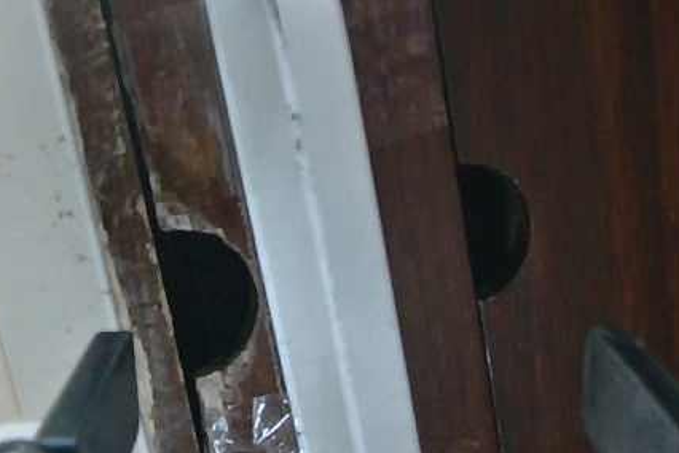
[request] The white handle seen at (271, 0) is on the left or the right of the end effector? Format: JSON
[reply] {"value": "left"}
